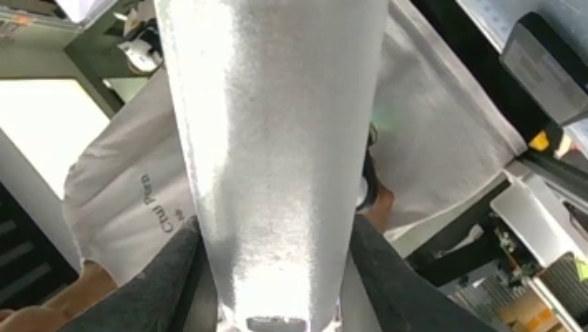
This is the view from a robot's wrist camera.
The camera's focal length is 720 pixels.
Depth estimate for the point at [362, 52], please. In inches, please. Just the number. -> 3.1
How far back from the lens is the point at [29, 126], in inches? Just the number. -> 195.5
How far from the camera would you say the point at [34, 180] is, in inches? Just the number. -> 159.1
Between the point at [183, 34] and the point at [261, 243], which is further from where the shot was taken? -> point at [261, 243]
